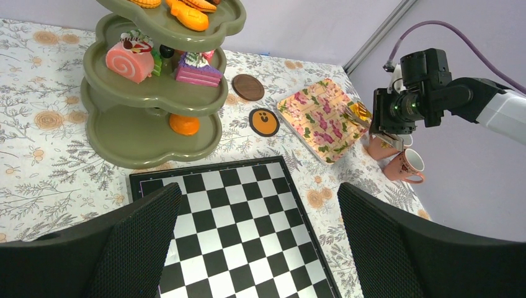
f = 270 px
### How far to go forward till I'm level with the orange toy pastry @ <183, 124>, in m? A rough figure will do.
Looks like 0.30 m.

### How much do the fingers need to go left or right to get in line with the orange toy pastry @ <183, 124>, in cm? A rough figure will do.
Close to 16 cm left.

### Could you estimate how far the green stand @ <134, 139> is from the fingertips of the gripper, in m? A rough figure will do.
0.41 m.

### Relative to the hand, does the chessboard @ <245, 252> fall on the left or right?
My answer: left.

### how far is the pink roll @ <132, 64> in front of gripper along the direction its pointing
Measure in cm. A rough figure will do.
About 26 cm along the axis.

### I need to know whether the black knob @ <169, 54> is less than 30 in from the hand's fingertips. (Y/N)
Y.

